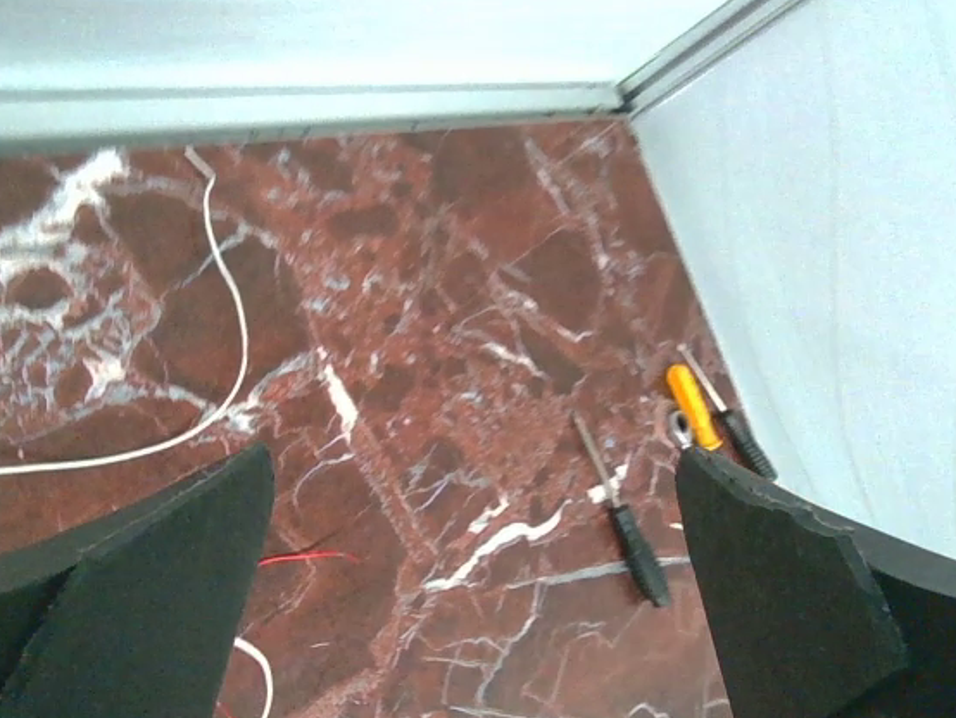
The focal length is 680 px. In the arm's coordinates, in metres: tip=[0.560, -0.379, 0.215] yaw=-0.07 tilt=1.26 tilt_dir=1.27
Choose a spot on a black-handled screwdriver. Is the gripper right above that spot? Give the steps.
Black-handled screwdriver: pixel (644, 568)
Where the gripper would land: (198, 524)
Offset right in the image ≈ 0.290 m
Offset up in the image ≈ -0.016 m
Image right, in the arm's axes = (cos(yaw), sin(yaw)) = (cos(-0.07), sin(-0.07)) = (0.998, -0.070)
Image up, in the arm's axes = (-sin(yaw), cos(yaw)) = (0.070, 0.998)
Move = offset right × image right + offset up × image up = 0.290 × (0.998, -0.070) + (-0.016) × (0.070, 0.998) = (0.288, -0.036) m
Goal = tip + move = (0.560, -0.379) + (0.288, -0.036) = (0.848, -0.415) m
Distance to move = √(0.288² + (-0.036)²) = 0.290 m
Lined up (within 0.02 m)? 0.290 ≥ 0.02, so no
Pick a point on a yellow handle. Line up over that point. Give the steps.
Yellow handle: pixel (679, 378)
Where the gripper would land: (198, 524)
Offset right in the image ≈ 0.348 m
Offset up in the image ≈ 0.131 m
Image right, in the arm's axes = (cos(yaw), sin(yaw)) = (cos(-0.07), sin(-0.07)) = (0.998, -0.070)
Image up, in the arm's axes = (-sin(yaw), cos(yaw)) = (0.070, 0.998)
Move = offset right × image right + offset up × image up = 0.348 × (0.998, -0.070) + 0.131 × (0.070, 0.998) = (0.356, 0.106) m
Goal = tip + move = (0.560, -0.379) + (0.356, 0.106) = (0.916, -0.273) m
Distance to move = √(0.356² + 0.106²) = 0.371 m
Already lined up (within 0.02 m)? 0.371 ≥ 0.02, so no
